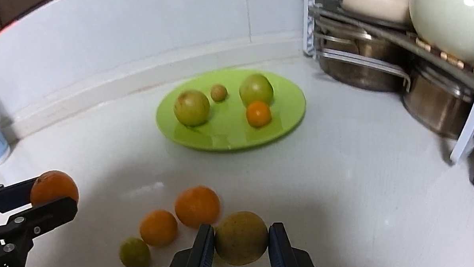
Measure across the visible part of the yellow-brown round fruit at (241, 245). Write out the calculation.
Real span ≈ 2.7 cm
Edges: (239, 211), (243, 265)
Apparent span = √((243 − 239)² + (265 − 211)²) = 54 px
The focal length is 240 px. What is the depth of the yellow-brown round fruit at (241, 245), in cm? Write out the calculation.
Distance = focal length × real span / apparent span = 240 × 2.7 / 54 = 12.0 cm
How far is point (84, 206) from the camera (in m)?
0.25
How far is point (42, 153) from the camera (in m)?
0.34
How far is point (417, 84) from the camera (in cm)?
29.5
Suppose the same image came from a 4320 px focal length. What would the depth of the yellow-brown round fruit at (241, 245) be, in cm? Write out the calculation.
Distance = focal length × real span / apparent span = 4320 × 2.7 / 54 = 216.0 cm
